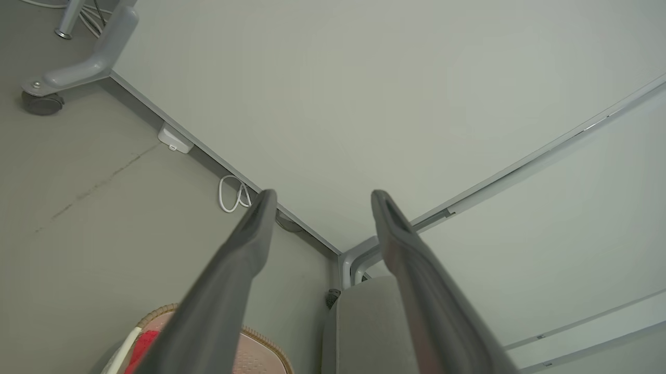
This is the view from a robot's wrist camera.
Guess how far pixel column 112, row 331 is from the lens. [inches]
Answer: 16.2 inches
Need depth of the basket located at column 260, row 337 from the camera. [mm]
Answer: 447 millimetres
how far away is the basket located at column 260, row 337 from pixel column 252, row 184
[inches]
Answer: 18.7 inches
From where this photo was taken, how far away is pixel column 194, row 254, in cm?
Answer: 61.3 centimetres
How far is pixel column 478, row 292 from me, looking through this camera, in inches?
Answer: 43.1 inches
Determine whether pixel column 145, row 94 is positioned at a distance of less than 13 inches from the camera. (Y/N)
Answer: N
